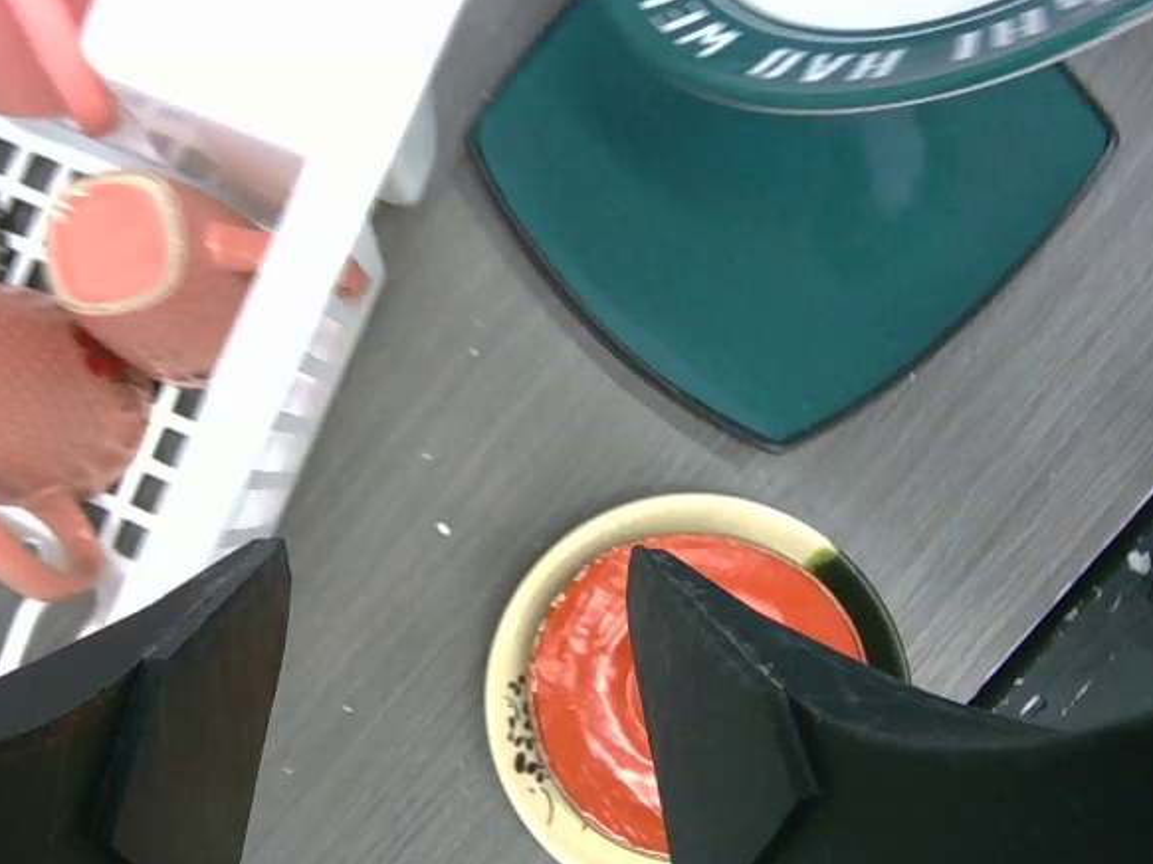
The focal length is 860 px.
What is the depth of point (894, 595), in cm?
32.0
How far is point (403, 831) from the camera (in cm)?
33.4
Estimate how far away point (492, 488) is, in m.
0.336
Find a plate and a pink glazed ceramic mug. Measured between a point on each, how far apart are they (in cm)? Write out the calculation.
Plate: pixel (787, 46), depth ≈ 21.1 cm
Pink glazed ceramic mug: pixel (151, 250), depth ≈ 24.8 cm
Gap across the image ≈ 17.6 cm
Depth gap = 24.8 − 21.1 = 3.7 cm
Total distance = √(gap across the image² + depth gap²) = √(17.6² + 3.7²) = 18.0 cm
